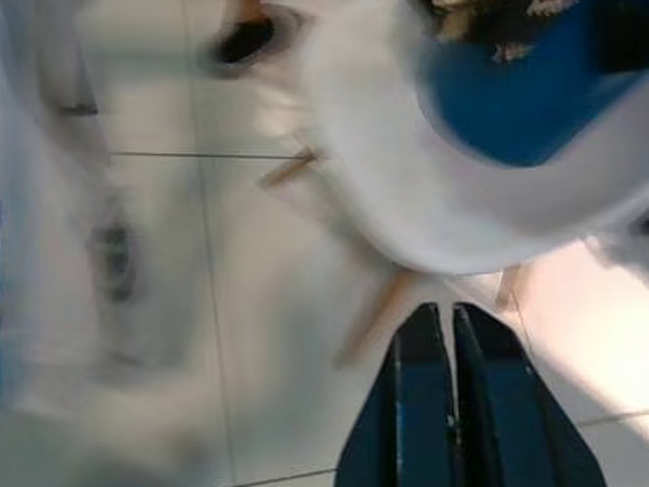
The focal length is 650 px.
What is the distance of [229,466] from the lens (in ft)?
2.818

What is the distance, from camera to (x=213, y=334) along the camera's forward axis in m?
0.940

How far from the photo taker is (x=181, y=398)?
88.7 centimetres

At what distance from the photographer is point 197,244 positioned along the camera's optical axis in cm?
100.8

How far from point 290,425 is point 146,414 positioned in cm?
19.0

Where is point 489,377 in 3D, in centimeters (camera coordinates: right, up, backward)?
(2.2, -1.8, -8.3)

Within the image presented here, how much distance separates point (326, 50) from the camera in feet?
2.611

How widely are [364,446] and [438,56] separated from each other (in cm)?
75.6

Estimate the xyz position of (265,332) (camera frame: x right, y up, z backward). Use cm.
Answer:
(-8.4, -12.9, -96.1)

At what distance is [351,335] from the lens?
39.11 inches

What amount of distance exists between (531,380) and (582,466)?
13mm

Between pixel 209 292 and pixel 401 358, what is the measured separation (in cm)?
90.1

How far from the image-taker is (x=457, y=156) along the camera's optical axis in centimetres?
79.9

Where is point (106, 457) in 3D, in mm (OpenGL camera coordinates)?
(-274, -272, -857)

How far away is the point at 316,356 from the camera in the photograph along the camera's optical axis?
96.1 cm

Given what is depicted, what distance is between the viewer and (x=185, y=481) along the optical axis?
2.771 ft
